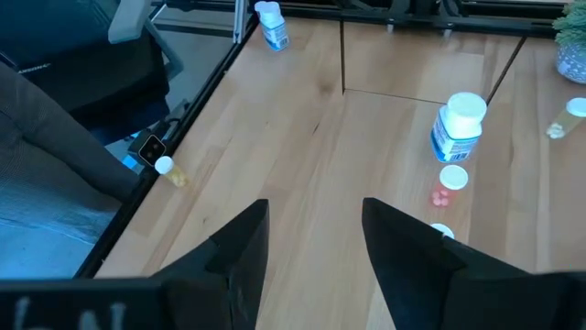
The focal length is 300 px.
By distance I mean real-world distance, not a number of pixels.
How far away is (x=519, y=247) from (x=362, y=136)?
239 mm

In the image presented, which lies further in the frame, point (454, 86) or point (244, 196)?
point (454, 86)

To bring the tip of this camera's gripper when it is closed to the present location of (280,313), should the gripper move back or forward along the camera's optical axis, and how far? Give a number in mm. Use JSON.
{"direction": "forward", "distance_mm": 220}

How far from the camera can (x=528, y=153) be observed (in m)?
0.419

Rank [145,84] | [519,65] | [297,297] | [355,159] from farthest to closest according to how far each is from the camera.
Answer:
[145,84]
[519,65]
[355,159]
[297,297]

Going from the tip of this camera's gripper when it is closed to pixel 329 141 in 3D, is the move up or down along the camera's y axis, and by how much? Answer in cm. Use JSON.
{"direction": "up", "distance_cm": 5.0}

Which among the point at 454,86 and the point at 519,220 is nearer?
the point at 519,220

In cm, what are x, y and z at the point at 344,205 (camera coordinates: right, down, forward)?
(6.9, 5.5, 38.0)

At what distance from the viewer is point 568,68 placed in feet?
1.469

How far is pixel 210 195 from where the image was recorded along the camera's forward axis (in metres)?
0.475

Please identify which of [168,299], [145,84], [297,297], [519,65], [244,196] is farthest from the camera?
[145,84]

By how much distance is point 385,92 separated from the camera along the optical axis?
0.524m

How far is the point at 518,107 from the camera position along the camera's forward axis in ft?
1.513

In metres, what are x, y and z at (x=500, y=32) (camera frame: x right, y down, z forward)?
(0.390, -0.243, 0.545)

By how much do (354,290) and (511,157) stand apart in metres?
0.302

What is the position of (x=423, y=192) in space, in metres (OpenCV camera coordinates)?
(0.166, 0.037, 0.370)

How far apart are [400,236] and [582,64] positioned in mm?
550

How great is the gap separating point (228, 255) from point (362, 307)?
300 millimetres

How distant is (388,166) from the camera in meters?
0.398

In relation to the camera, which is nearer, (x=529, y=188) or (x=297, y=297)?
(x=297, y=297)

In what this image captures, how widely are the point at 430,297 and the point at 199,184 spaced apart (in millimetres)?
460

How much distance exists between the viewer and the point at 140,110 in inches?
40.13

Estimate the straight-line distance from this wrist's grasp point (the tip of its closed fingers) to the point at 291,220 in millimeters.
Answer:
326

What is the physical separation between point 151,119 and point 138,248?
728 mm

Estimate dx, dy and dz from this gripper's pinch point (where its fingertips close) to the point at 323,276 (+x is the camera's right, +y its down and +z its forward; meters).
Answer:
(0.027, 0.112, 0.232)

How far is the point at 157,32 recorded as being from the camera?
3.642 ft

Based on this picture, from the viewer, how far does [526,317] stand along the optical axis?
0.043 metres
